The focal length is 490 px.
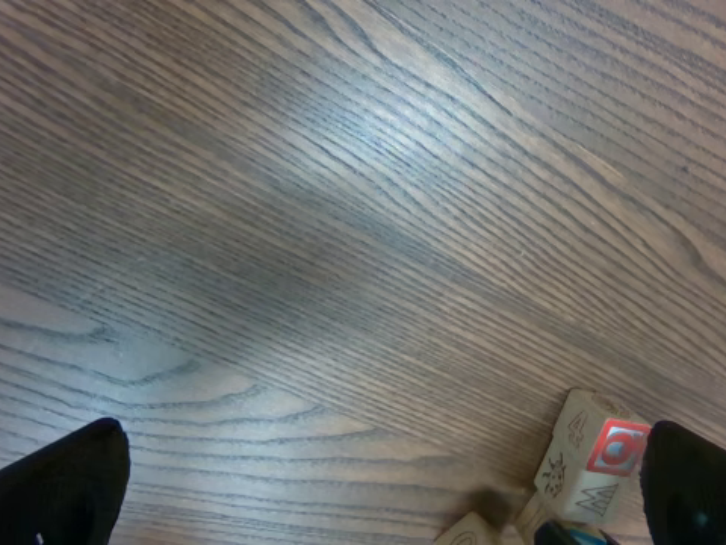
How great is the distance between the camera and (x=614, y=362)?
26.0 cm

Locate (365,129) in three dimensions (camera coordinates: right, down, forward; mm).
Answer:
(1, -59, 202)

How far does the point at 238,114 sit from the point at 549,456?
23.0 centimetres

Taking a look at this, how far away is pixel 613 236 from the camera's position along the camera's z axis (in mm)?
238

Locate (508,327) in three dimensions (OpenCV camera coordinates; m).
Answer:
(0.072, 0.027, 0.241)

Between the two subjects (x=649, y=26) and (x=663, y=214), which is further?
(x=663, y=214)

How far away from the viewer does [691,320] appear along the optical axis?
26.2 cm

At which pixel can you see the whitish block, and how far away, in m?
(567, 448), 0.250 m

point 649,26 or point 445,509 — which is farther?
point 445,509

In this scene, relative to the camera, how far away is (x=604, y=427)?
0.233 meters

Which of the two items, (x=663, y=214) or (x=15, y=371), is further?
(x=663, y=214)

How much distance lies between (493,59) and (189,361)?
0.600ft

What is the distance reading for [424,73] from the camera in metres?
0.200

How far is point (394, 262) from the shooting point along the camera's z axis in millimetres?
221

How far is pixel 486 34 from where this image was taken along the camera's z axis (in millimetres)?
200

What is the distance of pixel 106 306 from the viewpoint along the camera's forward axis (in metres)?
0.203

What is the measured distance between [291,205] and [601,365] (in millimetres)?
184

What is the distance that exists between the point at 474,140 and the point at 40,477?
0.190m
